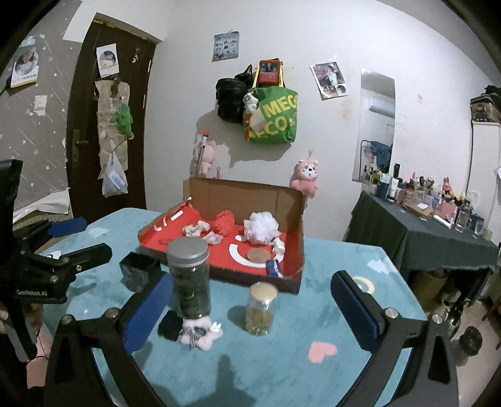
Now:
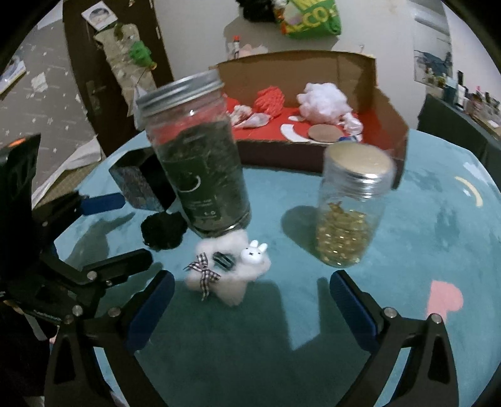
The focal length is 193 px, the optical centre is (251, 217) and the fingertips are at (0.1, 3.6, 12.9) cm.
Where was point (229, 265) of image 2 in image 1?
[203, 333]
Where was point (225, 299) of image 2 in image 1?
[202, 347]
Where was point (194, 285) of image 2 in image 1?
[186, 341]
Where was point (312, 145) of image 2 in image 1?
[245, 273]
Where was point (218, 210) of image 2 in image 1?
[198, 307]
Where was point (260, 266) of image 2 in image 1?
[218, 334]
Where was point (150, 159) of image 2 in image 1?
[153, 268]
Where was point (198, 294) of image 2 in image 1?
[189, 345]
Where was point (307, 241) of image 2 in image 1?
[241, 323]
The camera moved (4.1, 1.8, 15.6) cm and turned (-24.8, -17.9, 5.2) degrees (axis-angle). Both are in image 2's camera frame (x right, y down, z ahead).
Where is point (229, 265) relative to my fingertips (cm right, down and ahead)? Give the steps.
Same point in image 1: (203, 333)
Lens distortion: too large to triangulate
Depth by eye ≈ 13.2 cm
Right of the camera = (x − centre x) × depth ÷ focal length = (229 − 251) × 13.2 ÷ 193 = -1.5 cm
Down from the camera = (y − centre y) × depth ÷ focal length = (265 − 217) × 13.2 ÷ 193 = 3.3 cm
From the fingertips = (right, down, depth) − fingertips = (-1.5, 3.3, 13.2) − (0.1, 3.6, 12.9) = (-1.6, -0.3, 0.3) cm
Would closing now pinch that exact spot? yes
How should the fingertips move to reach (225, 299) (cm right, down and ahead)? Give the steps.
Same point in image 1: (202, 347)
Lens distortion: too large to triangulate
Depth by eye ≈ 11.5 cm
Right of the camera ≈ -1.6 cm
Down from the camera ≈ 5.3 cm
From the fingertips = (right, down, depth) − fingertips = (-1.6, 5.3, 11.5) − (0.1, 3.6, 12.9) = (-1.7, 1.7, -1.4) cm
Would closing now pinch that exact spot? maybe
